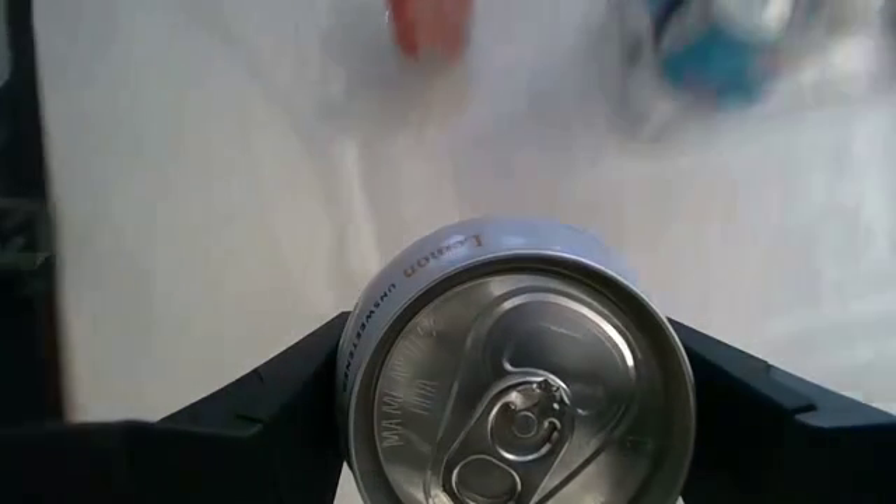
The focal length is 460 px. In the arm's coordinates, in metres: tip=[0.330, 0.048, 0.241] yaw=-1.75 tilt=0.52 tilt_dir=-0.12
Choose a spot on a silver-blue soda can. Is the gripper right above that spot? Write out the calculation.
Silver-blue soda can: at (518, 378)
Spot straight below the gripper: (497, 330)
Offset right in the picture: about 0.001 m
Offset up in the picture: about -0.007 m
Picture right, in the arm's axes = (cos(yaw), sin(yaw)) = (cos(-1.75), sin(-1.75)) = (-0.178, -0.984)
Picture up, in the arm's axes = (-sin(yaw), cos(yaw)) = (0.984, -0.178)
Move = offset right * picture right + offset up * picture up = 0.001 * (-0.178, -0.984) + (-0.007) * (0.984, -0.178) = (-0.007, 0.000) m
Target = tip + move = (0.330, 0.048) + (-0.007, 0.000) = (0.323, 0.048) m
Length of the move = sqrt((-0.007)^2 + 0.000^2) = 0.007 m
Lined up (within 0.02 m)? 0.007 < 0.02, so yes
